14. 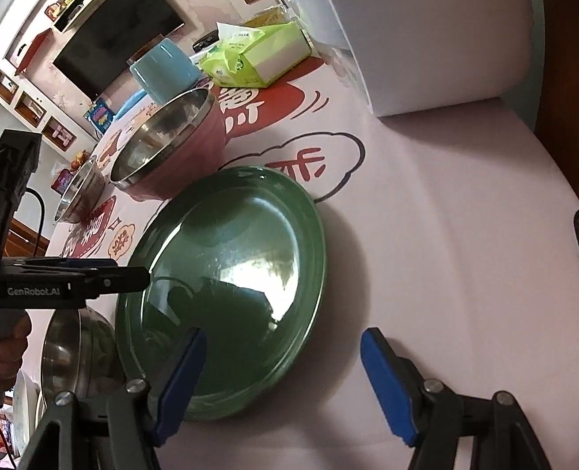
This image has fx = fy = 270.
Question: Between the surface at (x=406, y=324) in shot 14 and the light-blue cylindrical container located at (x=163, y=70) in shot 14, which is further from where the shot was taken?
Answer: light-blue cylindrical container located at (x=163, y=70) in shot 14

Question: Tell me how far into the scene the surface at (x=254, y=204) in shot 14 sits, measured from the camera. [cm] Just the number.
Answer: 19.3

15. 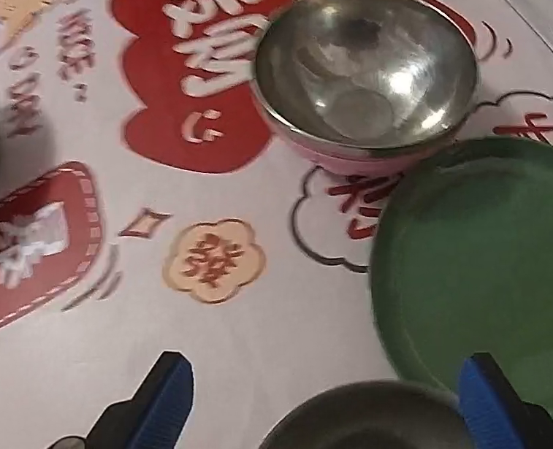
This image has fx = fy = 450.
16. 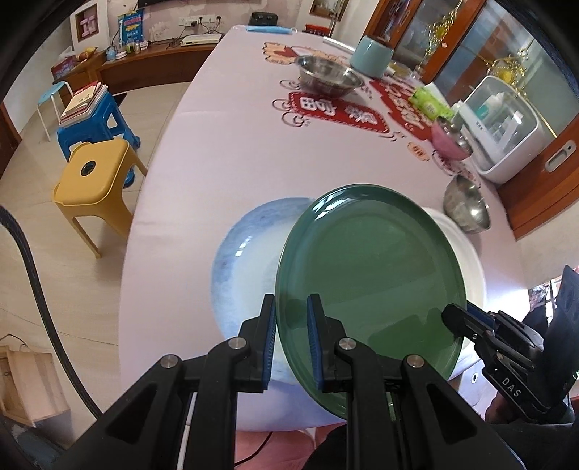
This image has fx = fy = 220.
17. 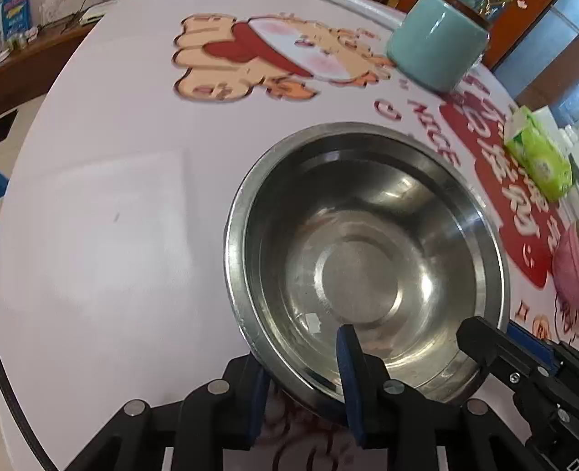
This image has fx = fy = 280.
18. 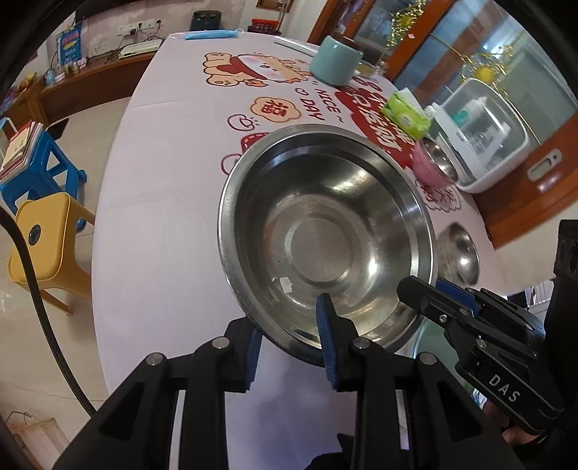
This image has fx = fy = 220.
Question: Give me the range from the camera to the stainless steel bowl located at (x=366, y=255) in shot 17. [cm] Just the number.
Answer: 15.5

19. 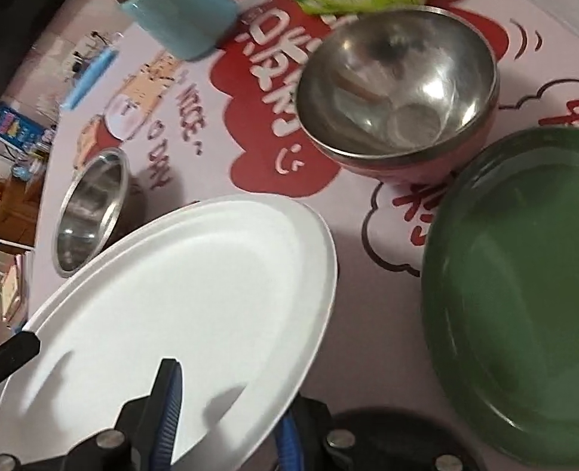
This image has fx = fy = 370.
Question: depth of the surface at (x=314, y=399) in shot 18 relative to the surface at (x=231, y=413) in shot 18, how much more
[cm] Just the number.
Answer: 2.8

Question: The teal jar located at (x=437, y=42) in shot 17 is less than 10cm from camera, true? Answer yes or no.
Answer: no

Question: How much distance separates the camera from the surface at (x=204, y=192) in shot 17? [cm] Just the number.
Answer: 15.6

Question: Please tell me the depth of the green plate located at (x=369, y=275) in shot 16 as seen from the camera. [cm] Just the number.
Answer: 15.2

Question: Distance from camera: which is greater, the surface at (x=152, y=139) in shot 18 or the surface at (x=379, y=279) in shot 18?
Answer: surface at (x=152, y=139) in shot 18

